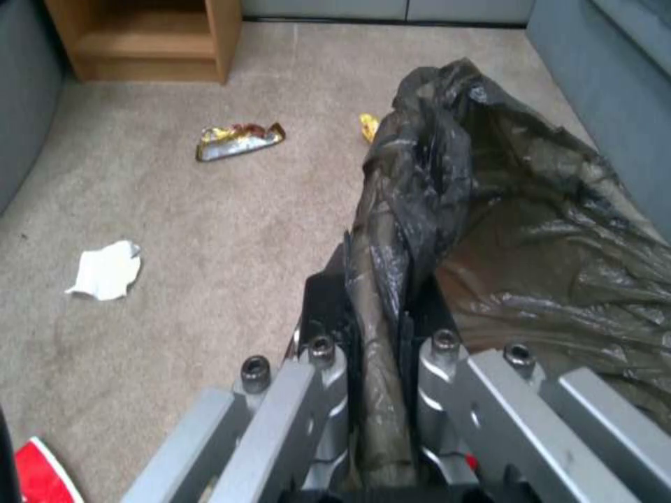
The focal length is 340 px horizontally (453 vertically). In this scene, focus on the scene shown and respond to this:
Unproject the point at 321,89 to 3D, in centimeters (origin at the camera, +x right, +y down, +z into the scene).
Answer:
(-2.9, -34.7, 94.4)

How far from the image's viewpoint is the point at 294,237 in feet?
2.22

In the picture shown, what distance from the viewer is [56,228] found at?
67.3 cm

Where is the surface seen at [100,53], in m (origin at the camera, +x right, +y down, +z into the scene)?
(-0.615, -0.403, 0.893)

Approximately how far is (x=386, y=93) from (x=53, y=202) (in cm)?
81.0

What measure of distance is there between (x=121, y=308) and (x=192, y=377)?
175 millimetres

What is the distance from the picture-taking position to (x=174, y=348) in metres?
0.56

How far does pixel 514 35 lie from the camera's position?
1125 mm

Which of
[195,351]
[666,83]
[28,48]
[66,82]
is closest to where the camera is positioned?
[195,351]

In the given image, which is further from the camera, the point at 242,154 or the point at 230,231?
the point at 242,154

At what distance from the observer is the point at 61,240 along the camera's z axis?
65.7 cm

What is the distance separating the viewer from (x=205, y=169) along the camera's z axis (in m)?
0.77

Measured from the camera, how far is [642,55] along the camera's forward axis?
26.60 inches

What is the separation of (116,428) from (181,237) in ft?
0.92

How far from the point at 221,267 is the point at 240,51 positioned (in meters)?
0.64

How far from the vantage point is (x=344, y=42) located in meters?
1.08

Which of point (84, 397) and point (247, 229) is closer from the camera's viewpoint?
point (84, 397)

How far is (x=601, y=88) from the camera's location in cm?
78.4

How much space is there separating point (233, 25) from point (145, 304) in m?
0.73

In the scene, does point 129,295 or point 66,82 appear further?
point 66,82

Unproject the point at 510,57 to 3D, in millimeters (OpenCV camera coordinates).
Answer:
(561, -467, 1056)

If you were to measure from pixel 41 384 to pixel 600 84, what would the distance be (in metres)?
1.20

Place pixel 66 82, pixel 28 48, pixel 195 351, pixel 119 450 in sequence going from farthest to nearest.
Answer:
1. pixel 66 82
2. pixel 28 48
3. pixel 195 351
4. pixel 119 450
